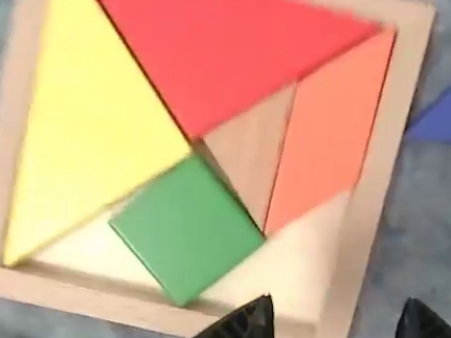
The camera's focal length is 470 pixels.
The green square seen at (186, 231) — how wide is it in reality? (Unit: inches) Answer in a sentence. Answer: A grasp on the green square seen at (186, 231) requires a jaw opening of about 1.4 inches.
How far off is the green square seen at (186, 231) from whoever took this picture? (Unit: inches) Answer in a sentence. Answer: The camera is separated from the green square seen at (186, 231) by 6.0 inches.
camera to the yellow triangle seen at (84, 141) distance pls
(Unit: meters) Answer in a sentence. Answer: The depth of the yellow triangle seen at (84, 141) is 0.147 meters.
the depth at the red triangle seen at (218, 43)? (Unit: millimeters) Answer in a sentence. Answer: The distance between the lens and the red triangle seen at (218, 43) is 145 millimeters.
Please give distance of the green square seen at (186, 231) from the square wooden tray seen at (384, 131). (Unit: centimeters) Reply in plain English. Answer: Straight-line distance, the green square seen at (186, 231) to the square wooden tray seen at (384, 131): 7.1 centimeters.
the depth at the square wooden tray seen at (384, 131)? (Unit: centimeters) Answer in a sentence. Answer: The square wooden tray seen at (384, 131) sits 15.0 centimeters from the camera.
